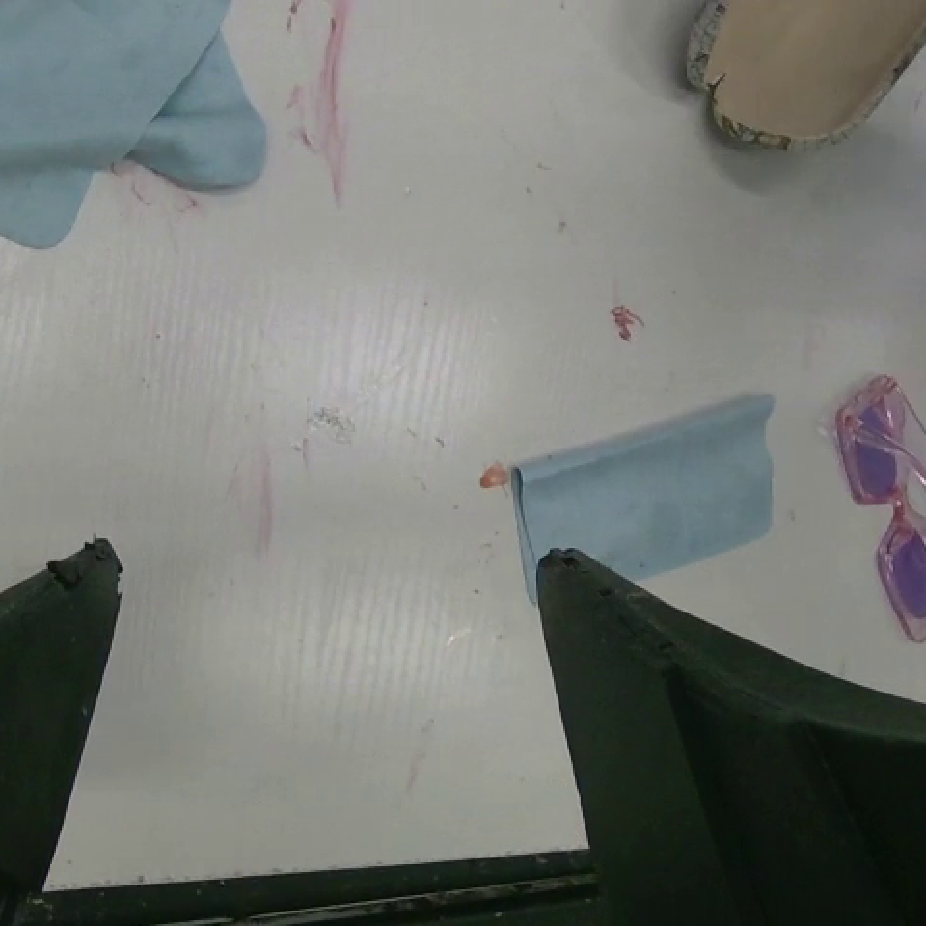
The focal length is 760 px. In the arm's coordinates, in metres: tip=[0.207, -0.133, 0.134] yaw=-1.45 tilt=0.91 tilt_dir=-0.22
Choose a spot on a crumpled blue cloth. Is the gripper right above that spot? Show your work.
Crumpled blue cloth: pixel (33, 97)
Spot straight below the gripper: (206, 517)
Offset right in the picture ≈ -0.054 m
Offset up in the picture ≈ 0.131 m
Picture right, in the arm's axes = (cos(yaw), sin(yaw)) = (cos(-1.45), sin(-1.45)) = (0.121, -0.993)
Picture up, in the arm's axes = (-sin(yaw), cos(yaw)) = (0.993, 0.121)
Move = offset right × picture right + offset up × picture up = -0.054 × (0.121, -0.993) + 0.131 × (0.993, 0.121) = (0.124, 0.069) m
Target = tip + move = (0.207, -0.133) + (0.124, 0.069) = (0.331, -0.064) m
Length of the move = √(0.124² + 0.069²) = 0.142 m
Lined up (within 0.02 m)? 0.142 ≥ 0.02, so no
